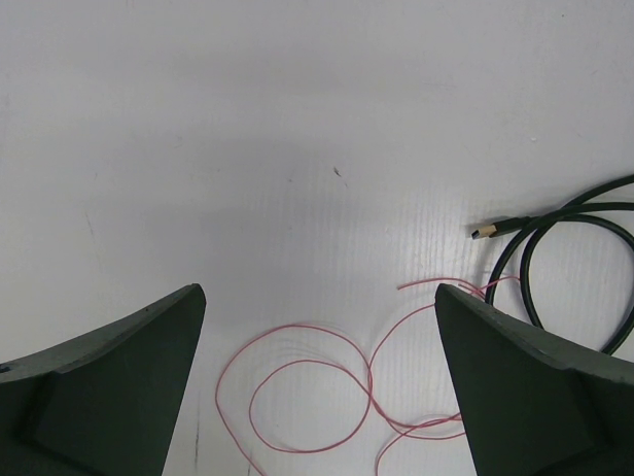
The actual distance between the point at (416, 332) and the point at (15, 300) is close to 298 millimeters.
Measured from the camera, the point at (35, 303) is 302 millimeters away.
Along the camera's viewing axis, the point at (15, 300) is 303 millimeters out.
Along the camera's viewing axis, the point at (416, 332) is 282 millimeters out.
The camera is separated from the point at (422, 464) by 285 millimeters.
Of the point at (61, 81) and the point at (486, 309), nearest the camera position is the point at (486, 309).
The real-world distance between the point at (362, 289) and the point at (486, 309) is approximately 170 millimeters.
